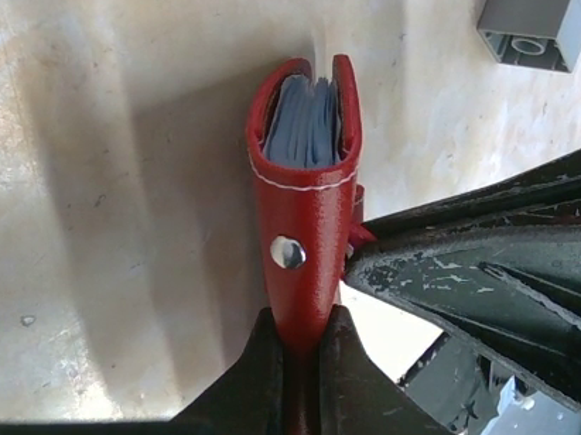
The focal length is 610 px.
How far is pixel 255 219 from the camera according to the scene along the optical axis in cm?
17.2

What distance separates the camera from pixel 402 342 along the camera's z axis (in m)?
0.272

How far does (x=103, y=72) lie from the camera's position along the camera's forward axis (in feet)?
0.408

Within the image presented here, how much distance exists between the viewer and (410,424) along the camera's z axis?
0.078m

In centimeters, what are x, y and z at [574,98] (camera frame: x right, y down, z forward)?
(16.9, -7.1, 36.1)

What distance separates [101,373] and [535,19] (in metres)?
0.195

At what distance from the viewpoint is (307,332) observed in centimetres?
11.8

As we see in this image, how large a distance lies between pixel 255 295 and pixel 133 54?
0.081m

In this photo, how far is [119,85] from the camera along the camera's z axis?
12.8 cm

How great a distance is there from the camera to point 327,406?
8.7cm

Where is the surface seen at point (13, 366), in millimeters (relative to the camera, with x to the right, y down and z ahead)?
(-58, 31, 127)

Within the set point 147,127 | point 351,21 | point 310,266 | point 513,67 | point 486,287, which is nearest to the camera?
point 310,266

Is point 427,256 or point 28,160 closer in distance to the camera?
point 28,160

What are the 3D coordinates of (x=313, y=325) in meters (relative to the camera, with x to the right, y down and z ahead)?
(0.005, 0.022, 0.122)

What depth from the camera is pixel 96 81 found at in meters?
0.124

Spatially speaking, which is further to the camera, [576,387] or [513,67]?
[513,67]

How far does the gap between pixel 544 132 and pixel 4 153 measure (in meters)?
0.297

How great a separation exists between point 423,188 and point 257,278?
95 mm

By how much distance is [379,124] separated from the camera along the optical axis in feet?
0.680

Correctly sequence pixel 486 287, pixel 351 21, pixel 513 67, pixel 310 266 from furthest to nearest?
pixel 513 67 → pixel 351 21 → pixel 486 287 → pixel 310 266

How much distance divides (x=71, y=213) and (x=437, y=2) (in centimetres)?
14.8

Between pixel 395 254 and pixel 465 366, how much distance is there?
0.208 metres

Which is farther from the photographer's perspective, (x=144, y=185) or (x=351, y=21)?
(x=351, y=21)
